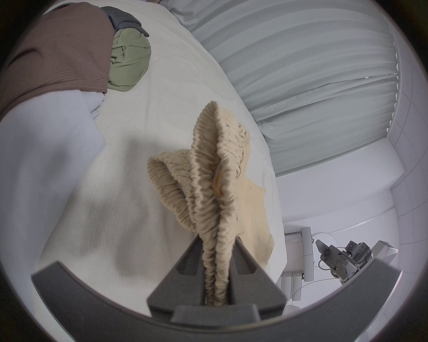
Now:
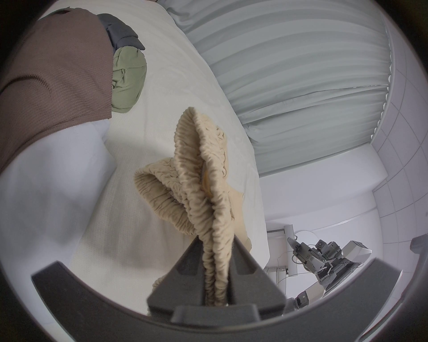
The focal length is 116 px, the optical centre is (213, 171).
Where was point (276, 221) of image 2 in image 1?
[293, 223]
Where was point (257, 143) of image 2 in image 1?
[272, 141]
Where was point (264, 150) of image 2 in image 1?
[279, 149]
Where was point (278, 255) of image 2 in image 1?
[294, 259]
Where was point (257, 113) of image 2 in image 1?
[270, 109]
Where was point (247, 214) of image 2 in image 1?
[266, 215]
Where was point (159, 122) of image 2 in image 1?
[165, 104]
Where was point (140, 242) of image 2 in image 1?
[131, 248]
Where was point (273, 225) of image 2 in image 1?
[290, 228]
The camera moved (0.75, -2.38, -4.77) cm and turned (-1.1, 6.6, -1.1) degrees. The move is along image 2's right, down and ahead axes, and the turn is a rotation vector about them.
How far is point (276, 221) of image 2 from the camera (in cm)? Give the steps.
In image 1: (293, 223)
Lens distortion: too large to triangulate
Depth by eye: about 207.9 cm
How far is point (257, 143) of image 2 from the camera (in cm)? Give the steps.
In image 1: (272, 141)
Lens distortion: too large to triangulate
Depth by eye: about 156.5 cm
